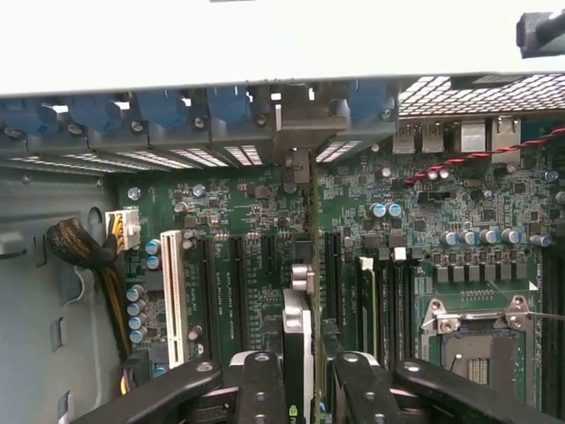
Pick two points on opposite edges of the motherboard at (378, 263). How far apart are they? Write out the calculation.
Physical span ≈ 26.5 cm
Edges: (141, 243), (542, 277)
Span in pixels = √((542 - 141)² + (277 - 243)²) = 402 px
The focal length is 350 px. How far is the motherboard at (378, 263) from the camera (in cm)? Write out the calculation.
Distance = focal length · physical span / span in pixels = 350 · 26.5 / 402 = 23.1 cm
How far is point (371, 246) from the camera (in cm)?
22.2
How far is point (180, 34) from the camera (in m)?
0.07
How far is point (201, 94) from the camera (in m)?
0.11
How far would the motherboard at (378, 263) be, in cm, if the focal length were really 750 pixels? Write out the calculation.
Distance = focal length · physical span / span in pixels = 750 · 26.5 / 402 = 49.4 cm
